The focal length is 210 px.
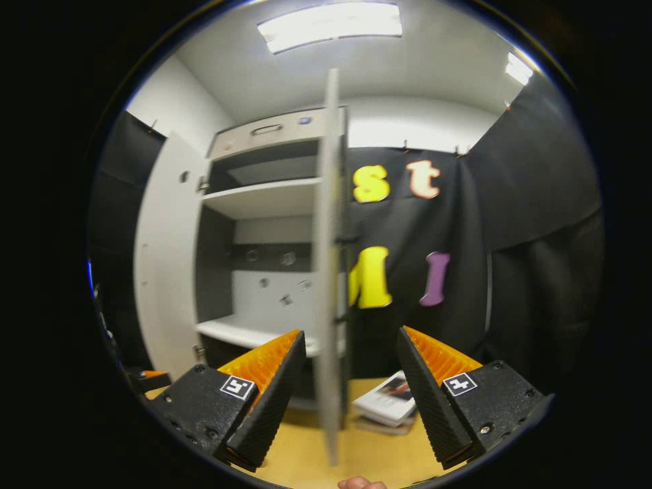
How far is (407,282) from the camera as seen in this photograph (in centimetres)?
83.9

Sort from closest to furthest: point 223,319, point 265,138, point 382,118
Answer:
point 265,138, point 223,319, point 382,118

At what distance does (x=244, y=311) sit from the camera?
31.29 inches

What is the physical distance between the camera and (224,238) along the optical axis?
82.4cm

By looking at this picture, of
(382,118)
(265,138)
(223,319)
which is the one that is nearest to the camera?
(265,138)

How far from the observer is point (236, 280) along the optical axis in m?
0.82

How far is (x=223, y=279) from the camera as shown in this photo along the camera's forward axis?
81.1 cm

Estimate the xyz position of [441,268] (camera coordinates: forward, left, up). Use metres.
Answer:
(0.827, -0.527, -0.117)

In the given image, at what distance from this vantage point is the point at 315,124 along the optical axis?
0.49 metres

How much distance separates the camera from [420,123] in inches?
39.55

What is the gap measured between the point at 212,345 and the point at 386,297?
789 mm

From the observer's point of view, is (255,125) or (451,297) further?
(451,297)

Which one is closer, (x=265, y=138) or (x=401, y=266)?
(x=265, y=138)

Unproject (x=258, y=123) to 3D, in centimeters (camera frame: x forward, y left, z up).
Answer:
(55.8, 25.1, 49.1)

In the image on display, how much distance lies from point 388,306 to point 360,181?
67.2 centimetres

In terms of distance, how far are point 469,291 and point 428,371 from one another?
945mm

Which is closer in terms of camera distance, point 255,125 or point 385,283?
point 255,125

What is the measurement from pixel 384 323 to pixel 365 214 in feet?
1.86

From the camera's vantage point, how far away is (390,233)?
0.88 metres

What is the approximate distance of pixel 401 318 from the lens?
81.7 centimetres

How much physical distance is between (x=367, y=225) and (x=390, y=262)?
8.35 inches

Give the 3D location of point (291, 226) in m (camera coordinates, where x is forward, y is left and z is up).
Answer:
(0.790, 0.133, 0.080)

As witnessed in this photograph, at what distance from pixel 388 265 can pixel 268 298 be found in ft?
1.73
